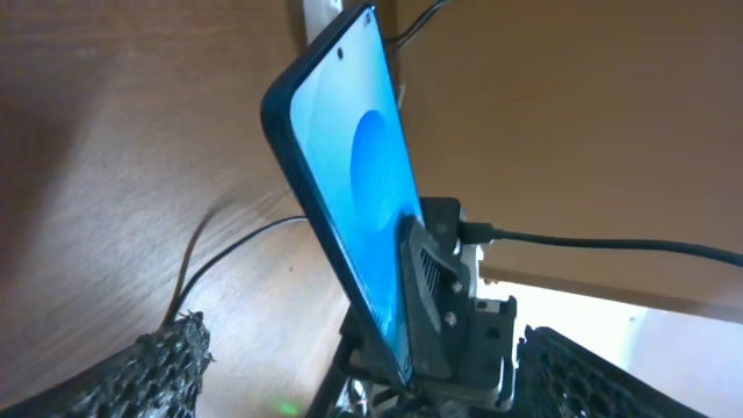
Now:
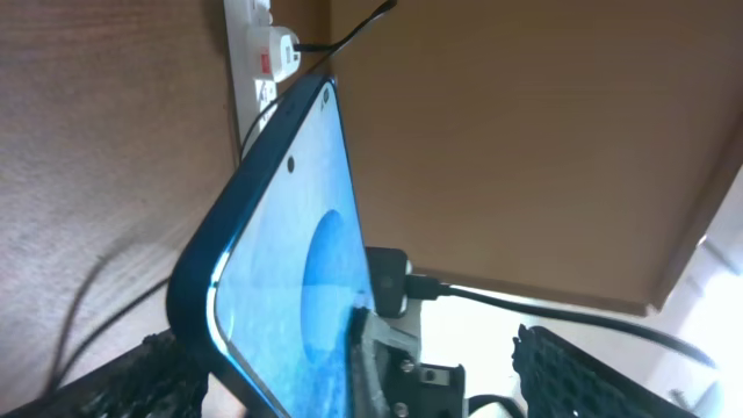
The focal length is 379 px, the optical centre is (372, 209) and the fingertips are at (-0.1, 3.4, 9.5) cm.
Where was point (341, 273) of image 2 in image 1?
[389, 175]
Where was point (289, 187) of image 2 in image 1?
[340, 70]
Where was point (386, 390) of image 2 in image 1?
[436, 301]
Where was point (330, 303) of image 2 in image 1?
[378, 190]
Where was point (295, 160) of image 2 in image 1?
[343, 52]
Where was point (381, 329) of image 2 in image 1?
[430, 243]
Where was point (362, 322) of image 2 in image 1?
[410, 225]
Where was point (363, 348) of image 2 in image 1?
[411, 247]
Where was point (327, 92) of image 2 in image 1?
[369, 16]
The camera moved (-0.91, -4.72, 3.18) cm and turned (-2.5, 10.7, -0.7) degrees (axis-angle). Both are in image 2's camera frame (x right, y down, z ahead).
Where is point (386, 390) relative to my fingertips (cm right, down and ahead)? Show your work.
Same point in image 1: (436, 301)
Lens distortion: small
Corrected for the turn = (436, 301) rotated by (2.5, -10.7, 0.7) degrees = (363, 283)
Parallax in y = 283 - 390 = -107 px
Pixels from centre = 283 - 209 = 74 px
Depth = (focal length × move down - pixels from centre × move ahead) / parallax = (379 × (-4.72) - 74 × 3.18) / (-107) = (-1788.88 - 235.32) / (-107) = -2024.2 / (-107) = 18.9 cm
Right of the camera = (x - centre x) × depth / focal length = (386 - 372) × 18.9 / 379 = 0.7 cm
Down from the camera = (y - centre y) × depth / focal length = (390 - 209) × 18.9 / 379 = 9.0 cm
From the fingertips = (right, down, depth) - fingertips = (0.7, 9.0, 18.9) - (-0.1, 3.4, 9.5) = (0.8, 5.6, 9.4) cm
Would closing now pinch that exact spot? no
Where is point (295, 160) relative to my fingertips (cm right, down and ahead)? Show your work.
Same point in image 1: (343, 52)
Lens distortion: small
Corrected for the turn = (343, 52) rotated by (2.5, -10.7, 0.7) degrees = (271, 26)
Parallax in y = 26 - 160 = -134 px
Pixels from centre = 26 - 209 = -183 px
Depth = (focal length × move down - pixels from centre × move ahead) / parallax = (379 × (-4.72) - (-183) × 3.18) / (-134) = (-1788.88 - (-581.94)) / (-134) = -1206.94 / (-134) = 9.0 cm
Right of the camera = (x - centre x) × depth / focal length = (295 - 372) × 9.0 / 379 = -1.8 cm
Down from the camera = (y - centre y) × depth / focal length = (160 - 209) × 9.0 / 379 = -1.2 cm
From the fingertips = (right, down, depth) - fingertips = (-1.8, -1.2, 9.0) - (-0.1, 3.4, 9.5) = (-1.7, -4.6, -0.5) cm
Would closing now pinch that exact spot? no
